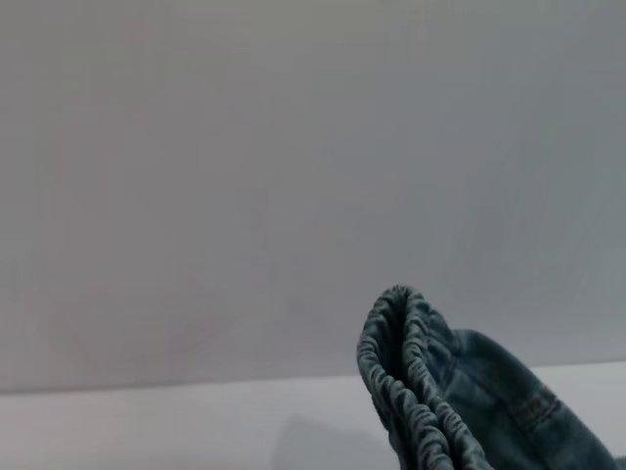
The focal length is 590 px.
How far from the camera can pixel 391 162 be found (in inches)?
13.88

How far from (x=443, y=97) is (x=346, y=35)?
0.230 feet

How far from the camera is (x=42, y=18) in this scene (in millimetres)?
271

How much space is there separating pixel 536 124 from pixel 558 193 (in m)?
0.060

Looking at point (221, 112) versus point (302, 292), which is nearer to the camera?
point (221, 112)

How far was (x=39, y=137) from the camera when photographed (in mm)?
297

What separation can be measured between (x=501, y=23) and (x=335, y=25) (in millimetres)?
96

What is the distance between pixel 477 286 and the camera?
42.8cm

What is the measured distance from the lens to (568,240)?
17.19 inches

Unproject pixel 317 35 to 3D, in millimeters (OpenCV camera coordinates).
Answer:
(5, -102, 303)

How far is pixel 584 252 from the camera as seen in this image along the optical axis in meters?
0.449

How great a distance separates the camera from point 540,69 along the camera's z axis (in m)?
0.355

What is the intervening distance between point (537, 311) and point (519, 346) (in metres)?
0.033

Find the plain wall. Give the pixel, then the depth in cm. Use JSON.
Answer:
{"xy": [292, 148], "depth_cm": 33.1}

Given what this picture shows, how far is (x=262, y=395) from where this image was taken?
40.6cm

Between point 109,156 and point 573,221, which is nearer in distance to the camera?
point 109,156

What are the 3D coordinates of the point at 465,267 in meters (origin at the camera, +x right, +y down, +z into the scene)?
(0.110, 0.021, 0.414)
